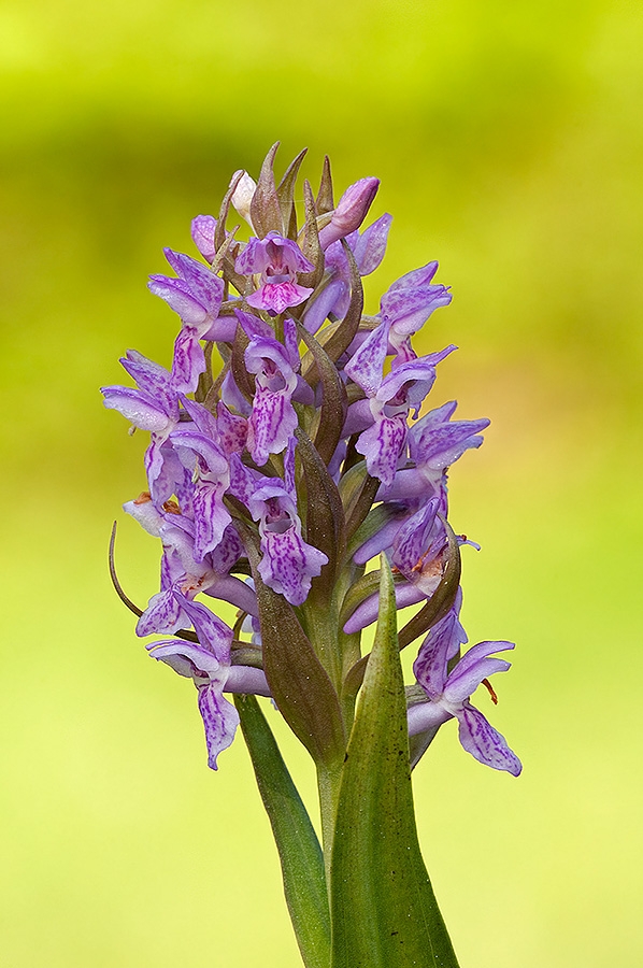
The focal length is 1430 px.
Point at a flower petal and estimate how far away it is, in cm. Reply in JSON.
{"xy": [486, 741], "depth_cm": 16.7}
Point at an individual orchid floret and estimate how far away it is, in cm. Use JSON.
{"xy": [460, 692], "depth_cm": 16.4}
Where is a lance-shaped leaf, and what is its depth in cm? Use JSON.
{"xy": [296, 669], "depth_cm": 15.7}
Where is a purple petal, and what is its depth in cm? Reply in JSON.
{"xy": [216, 721], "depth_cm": 16.0}
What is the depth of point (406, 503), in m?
0.17
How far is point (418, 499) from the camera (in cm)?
16.9
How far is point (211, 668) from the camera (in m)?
0.16
